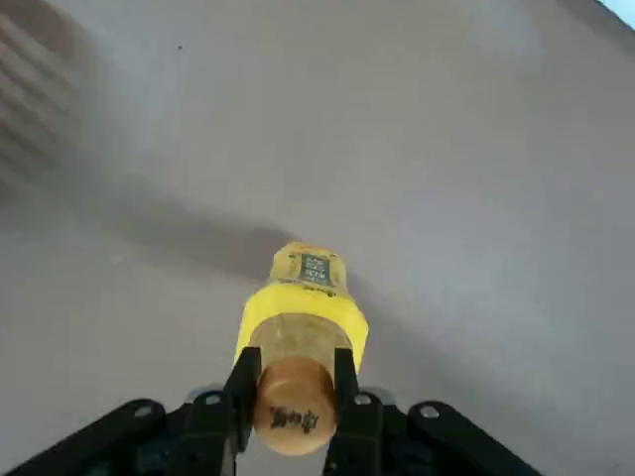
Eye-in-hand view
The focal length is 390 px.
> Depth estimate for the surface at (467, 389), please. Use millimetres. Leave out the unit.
448
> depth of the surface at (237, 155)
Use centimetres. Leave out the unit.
39.5
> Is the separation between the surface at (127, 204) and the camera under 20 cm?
No
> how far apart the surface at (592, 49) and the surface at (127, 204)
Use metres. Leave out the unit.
0.529
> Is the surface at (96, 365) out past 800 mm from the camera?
No
